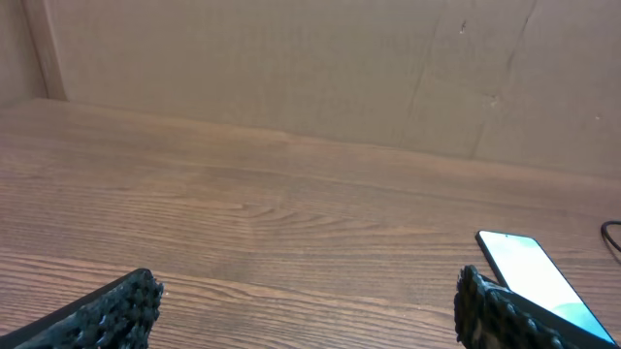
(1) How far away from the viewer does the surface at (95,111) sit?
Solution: About 0.61m
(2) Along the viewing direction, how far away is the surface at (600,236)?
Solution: About 0.44m
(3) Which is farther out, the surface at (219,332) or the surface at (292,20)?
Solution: The surface at (292,20)
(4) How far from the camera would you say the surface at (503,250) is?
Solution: About 0.37m
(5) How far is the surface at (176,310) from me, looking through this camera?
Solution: About 0.27m
